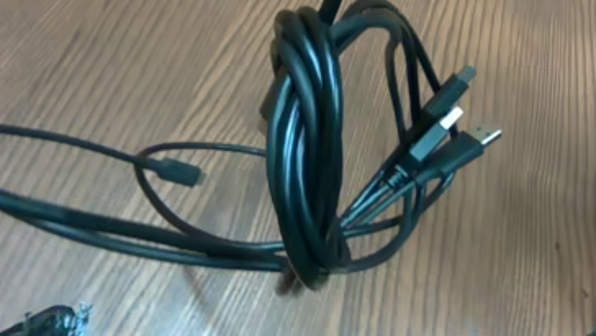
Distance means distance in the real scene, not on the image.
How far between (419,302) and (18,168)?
0.999 feet

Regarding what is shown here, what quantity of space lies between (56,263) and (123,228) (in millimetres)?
47

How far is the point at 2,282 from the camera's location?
36.3 cm

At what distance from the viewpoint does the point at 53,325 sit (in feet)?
0.300

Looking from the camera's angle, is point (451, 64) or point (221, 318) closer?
point (221, 318)

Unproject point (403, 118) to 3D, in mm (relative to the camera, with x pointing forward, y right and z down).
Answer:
(445, 90, -42)

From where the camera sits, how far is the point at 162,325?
0.354 m

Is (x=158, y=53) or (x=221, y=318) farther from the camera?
(x=158, y=53)

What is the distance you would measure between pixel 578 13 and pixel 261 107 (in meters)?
0.354

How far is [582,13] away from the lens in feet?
1.735

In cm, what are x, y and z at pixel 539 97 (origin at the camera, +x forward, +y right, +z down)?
(46.8, 22.2, -6.5)

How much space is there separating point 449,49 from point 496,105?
72 millimetres

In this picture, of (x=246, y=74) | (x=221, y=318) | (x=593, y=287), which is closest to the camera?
(x=221, y=318)

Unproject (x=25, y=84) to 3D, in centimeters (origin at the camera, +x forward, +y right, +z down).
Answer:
(44.2, -21.6, -6.7)

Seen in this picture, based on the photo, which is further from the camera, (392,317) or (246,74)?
(246,74)

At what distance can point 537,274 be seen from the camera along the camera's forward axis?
0.384 m

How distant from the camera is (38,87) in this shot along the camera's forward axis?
44.1 cm

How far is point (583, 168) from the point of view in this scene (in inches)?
17.04

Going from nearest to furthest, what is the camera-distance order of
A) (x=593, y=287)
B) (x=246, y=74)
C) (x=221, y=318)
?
(x=221, y=318), (x=593, y=287), (x=246, y=74)

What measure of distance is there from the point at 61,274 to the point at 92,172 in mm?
77

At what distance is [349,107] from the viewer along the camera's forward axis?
17.71 inches

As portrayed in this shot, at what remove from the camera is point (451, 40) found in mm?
497

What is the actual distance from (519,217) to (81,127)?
13.74 inches
